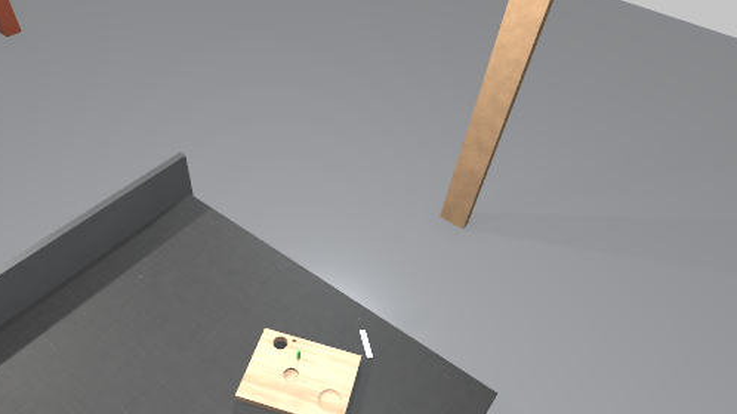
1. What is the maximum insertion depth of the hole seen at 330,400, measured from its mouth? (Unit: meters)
0.004m.
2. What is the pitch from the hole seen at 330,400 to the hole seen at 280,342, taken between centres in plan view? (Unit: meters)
0.166m.
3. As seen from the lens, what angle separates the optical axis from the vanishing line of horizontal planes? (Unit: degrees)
45 degrees.
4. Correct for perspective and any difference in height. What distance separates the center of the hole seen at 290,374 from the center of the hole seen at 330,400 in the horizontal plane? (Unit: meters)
0.096m.
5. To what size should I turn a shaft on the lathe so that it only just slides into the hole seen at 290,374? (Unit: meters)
0.033m.
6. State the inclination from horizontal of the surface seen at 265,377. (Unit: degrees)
0 degrees.
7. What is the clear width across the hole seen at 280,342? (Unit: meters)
0.032m.
